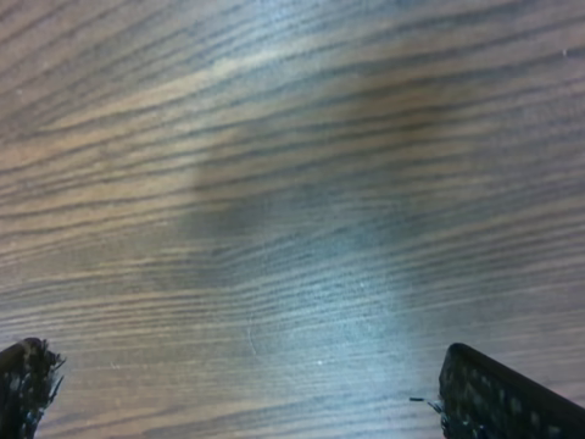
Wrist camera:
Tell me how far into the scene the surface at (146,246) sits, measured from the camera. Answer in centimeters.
Around 17.8 cm
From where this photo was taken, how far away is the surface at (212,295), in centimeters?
Around 18.5 cm
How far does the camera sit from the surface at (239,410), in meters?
Around 0.213 m
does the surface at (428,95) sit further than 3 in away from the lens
Yes
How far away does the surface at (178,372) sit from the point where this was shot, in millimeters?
Around 208 mm
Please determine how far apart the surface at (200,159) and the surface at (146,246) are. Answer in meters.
Around 0.052 m
